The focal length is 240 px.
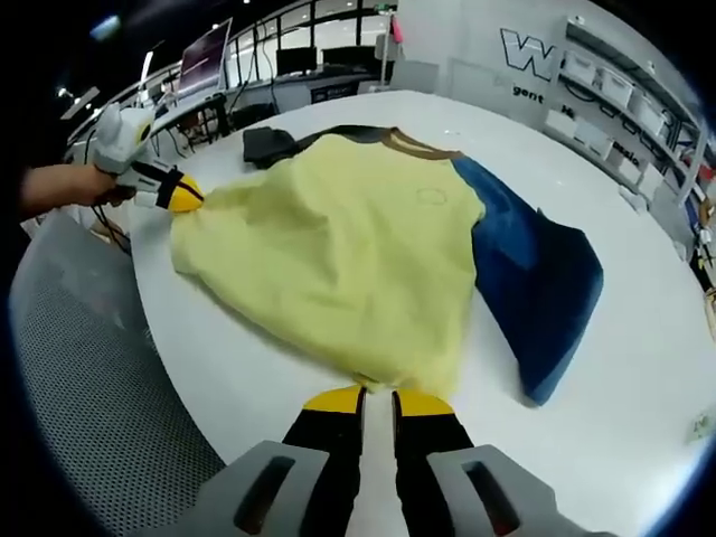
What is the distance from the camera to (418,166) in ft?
0.945

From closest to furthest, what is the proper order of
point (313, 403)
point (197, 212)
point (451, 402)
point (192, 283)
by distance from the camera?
point (313, 403)
point (451, 402)
point (192, 283)
point (197, 212)

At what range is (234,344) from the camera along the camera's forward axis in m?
0.142

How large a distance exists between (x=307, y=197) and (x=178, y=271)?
6.03 inches

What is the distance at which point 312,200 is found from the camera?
0.593 feet

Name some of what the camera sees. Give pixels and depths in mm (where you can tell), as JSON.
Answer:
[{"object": "blue sleeve", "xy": [538, 280]}, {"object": "collar", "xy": [418, 143], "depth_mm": 335}]

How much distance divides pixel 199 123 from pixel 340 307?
188.06 inches

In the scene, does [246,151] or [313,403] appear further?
[246,151]

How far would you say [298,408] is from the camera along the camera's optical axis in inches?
4.72

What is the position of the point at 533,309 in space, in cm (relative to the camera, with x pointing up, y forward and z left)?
(-2.0, 13.6, -11.2)

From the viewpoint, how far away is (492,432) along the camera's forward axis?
109 millimetres

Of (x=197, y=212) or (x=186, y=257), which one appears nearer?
(x=186, y=257)

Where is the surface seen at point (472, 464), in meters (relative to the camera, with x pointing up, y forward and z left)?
(-0.054, 0.048, -0.029)

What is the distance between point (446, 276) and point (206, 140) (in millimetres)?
4546

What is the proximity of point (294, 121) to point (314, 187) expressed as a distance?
1.404 ft

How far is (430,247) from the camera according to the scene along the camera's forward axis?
0.192m

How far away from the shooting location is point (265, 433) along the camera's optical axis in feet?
0.355

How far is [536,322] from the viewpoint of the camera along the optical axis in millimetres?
128
